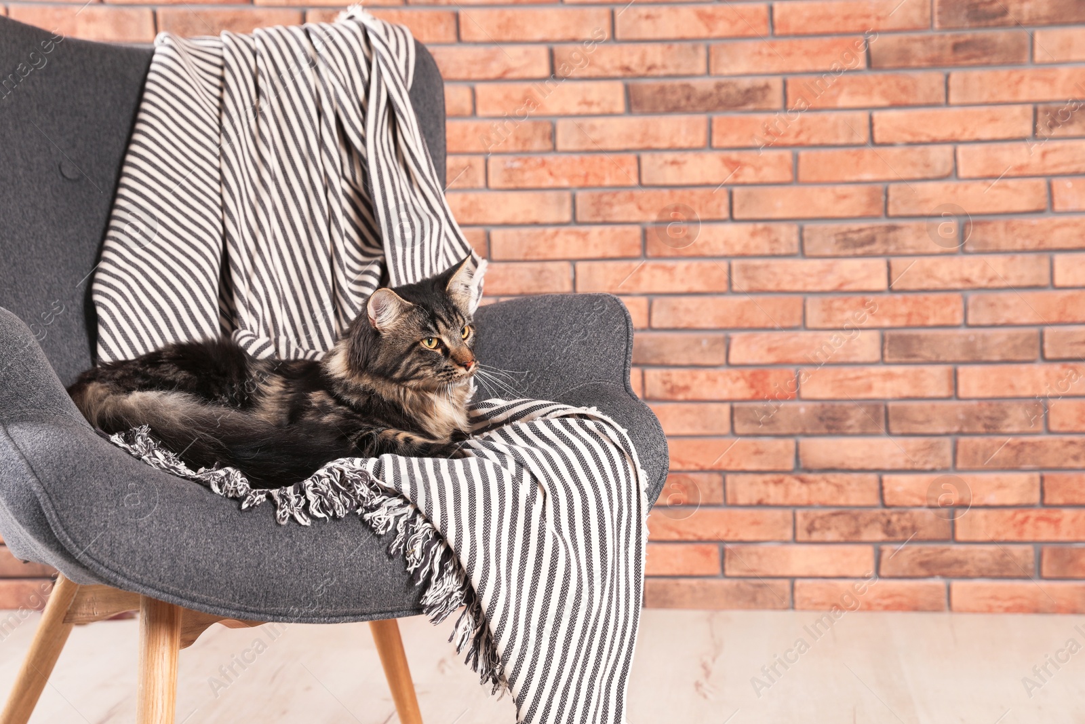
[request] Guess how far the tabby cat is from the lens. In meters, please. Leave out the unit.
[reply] 1.29
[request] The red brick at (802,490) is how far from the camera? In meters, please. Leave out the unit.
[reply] 1.90
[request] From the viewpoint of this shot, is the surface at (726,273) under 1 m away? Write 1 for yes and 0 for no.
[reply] 0
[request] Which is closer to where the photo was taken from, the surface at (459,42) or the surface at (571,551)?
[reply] surface at (571,551)
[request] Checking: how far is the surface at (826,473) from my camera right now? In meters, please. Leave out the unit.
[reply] 1.89
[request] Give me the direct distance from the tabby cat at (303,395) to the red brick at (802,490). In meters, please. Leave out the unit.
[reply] 0.90
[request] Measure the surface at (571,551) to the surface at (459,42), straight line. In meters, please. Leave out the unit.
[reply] 1.02
